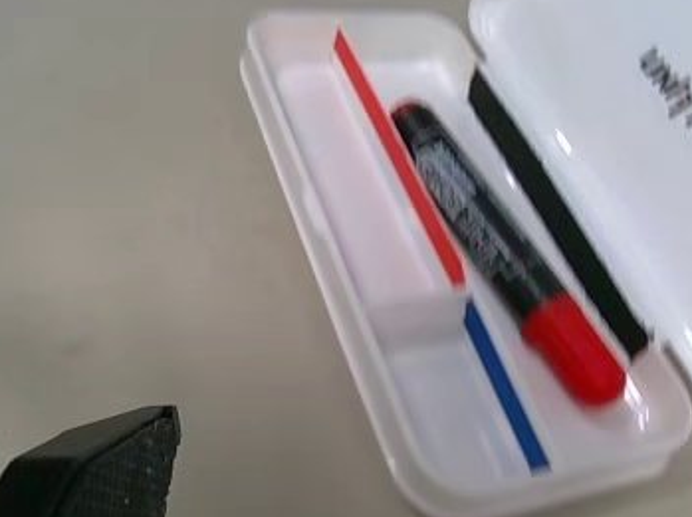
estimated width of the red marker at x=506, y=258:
0.019 meters
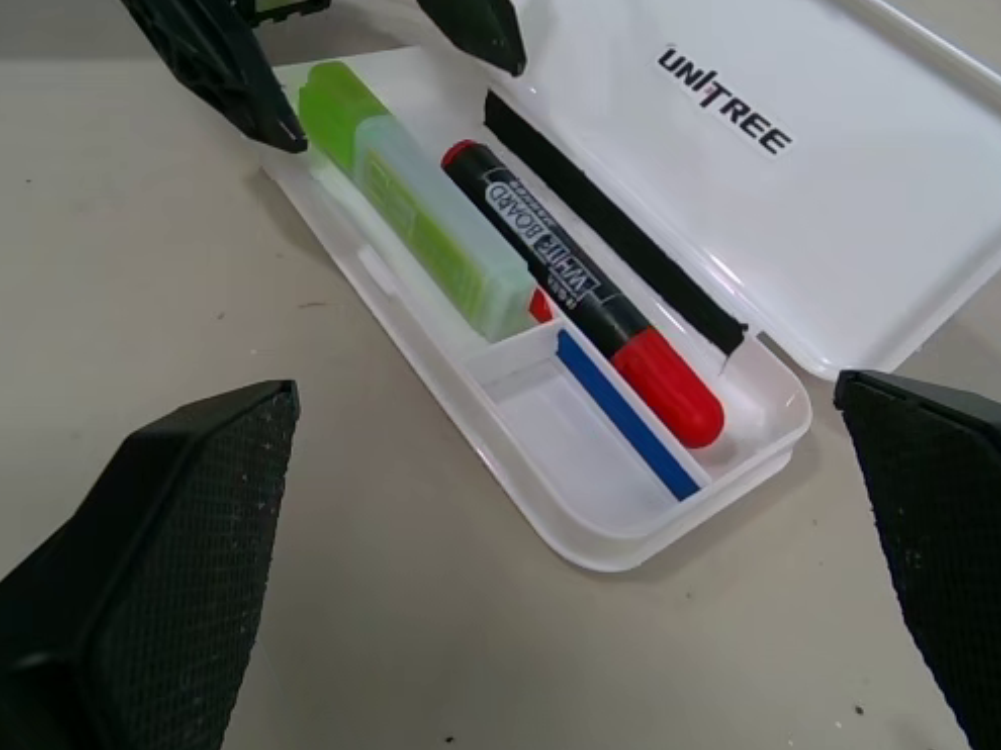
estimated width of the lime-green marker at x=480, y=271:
0.025 meters
